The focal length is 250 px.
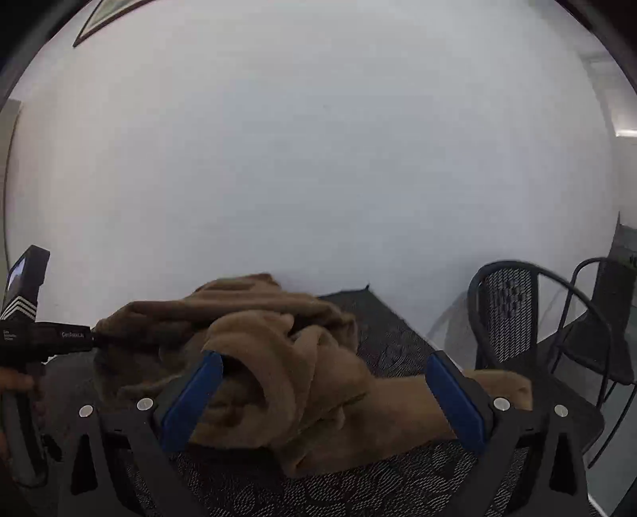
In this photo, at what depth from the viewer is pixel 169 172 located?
1.326ft

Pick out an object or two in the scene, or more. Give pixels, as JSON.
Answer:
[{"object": "table", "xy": [382, 330]}, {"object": "garment", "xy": [279, 358]}]
